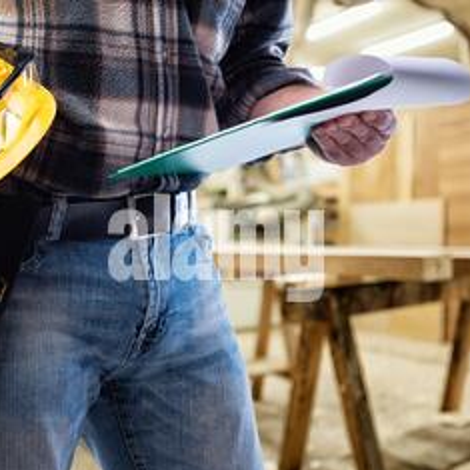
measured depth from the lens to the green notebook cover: 83.4cm
